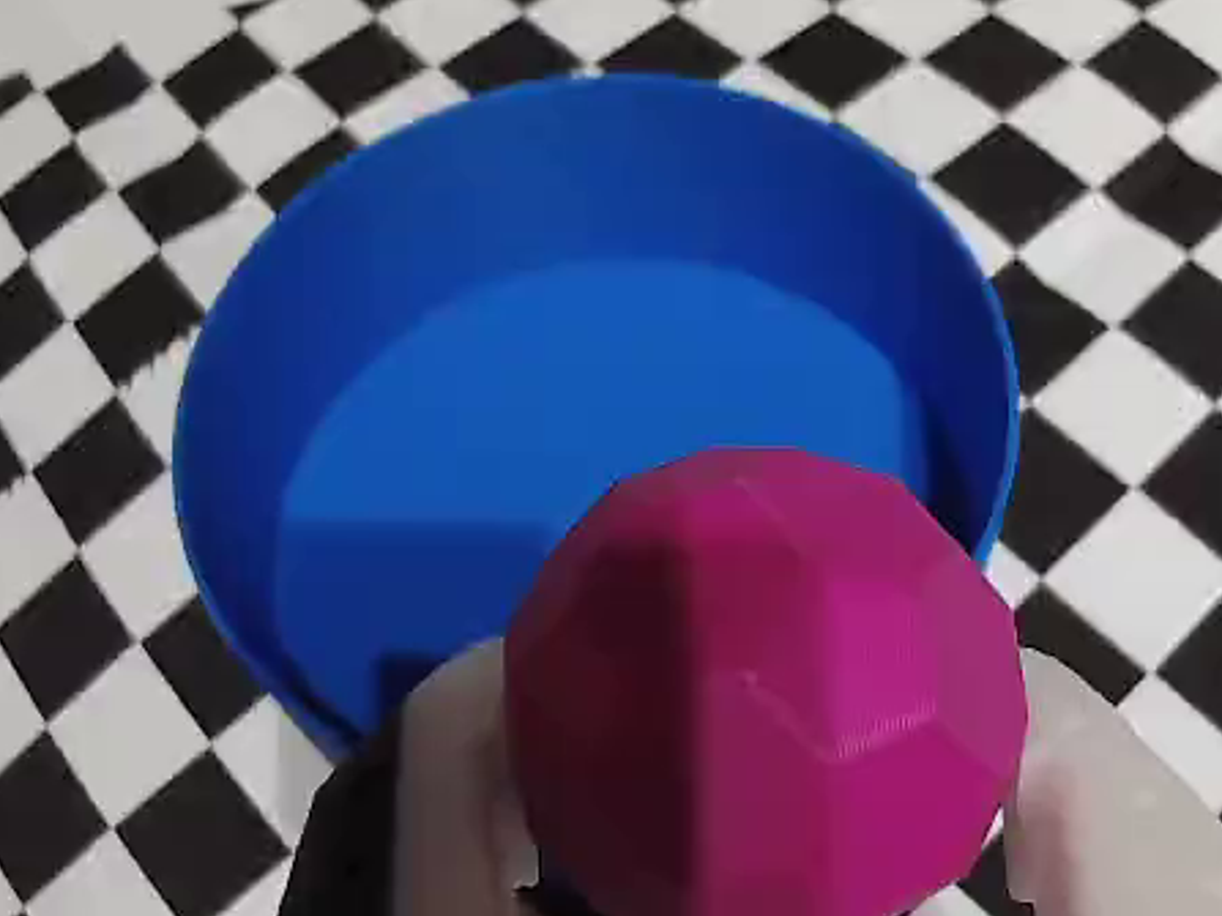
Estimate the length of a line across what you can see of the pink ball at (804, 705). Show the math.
Actual size ~ 3.6 cm
Opposite edges: (507, 705), (1023, 705)
Apparent size = 1023 - 507 = 516 px
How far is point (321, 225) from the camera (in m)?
0.19
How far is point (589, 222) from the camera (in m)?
0.22
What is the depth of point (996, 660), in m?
0.10
